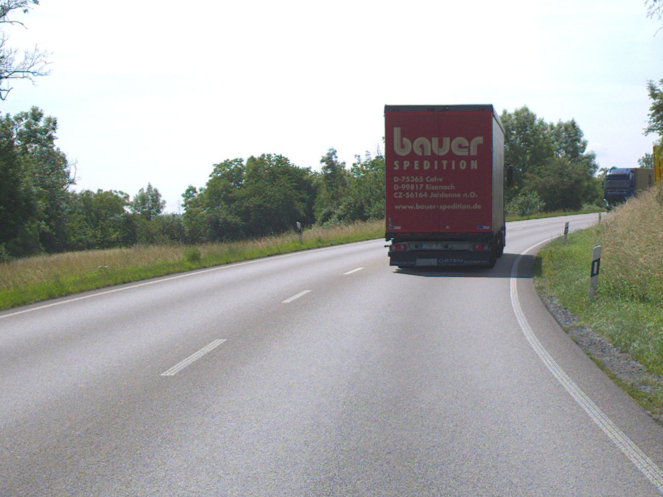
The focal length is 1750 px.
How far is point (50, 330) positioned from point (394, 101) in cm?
1971

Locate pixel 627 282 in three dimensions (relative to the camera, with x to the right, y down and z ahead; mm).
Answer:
(4540, 515, 26797)

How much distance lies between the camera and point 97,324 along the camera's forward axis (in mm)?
23158

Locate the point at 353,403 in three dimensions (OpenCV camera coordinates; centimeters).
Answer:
(17, 121, 1377)

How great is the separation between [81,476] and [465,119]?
30.9 metres

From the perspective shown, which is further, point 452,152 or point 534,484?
point 452,152

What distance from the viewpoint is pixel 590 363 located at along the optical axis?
17399 millimetres

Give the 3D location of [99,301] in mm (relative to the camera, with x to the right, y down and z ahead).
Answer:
(-3767, 851, 28543)

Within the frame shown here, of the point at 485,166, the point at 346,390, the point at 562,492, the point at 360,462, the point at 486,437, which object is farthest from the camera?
the point at 485,166

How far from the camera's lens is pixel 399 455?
10.8m

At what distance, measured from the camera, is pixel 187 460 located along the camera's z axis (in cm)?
1063

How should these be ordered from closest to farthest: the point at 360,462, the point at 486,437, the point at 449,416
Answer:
the point at 360,462 < the point at 486,437 < the point at 449,416

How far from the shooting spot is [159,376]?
15750mm

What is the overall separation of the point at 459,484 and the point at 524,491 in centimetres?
39

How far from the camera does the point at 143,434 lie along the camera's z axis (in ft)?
39.1

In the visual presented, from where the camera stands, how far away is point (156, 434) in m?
11.9

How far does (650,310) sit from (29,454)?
549 inches

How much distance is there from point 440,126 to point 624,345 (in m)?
21.1

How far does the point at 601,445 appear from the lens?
1147 centimetres

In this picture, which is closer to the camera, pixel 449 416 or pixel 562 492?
pixel 562 492

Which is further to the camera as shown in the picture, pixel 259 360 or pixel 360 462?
pixel 259 360

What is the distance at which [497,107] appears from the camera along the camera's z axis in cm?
4034

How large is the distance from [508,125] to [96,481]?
30629 millimetres
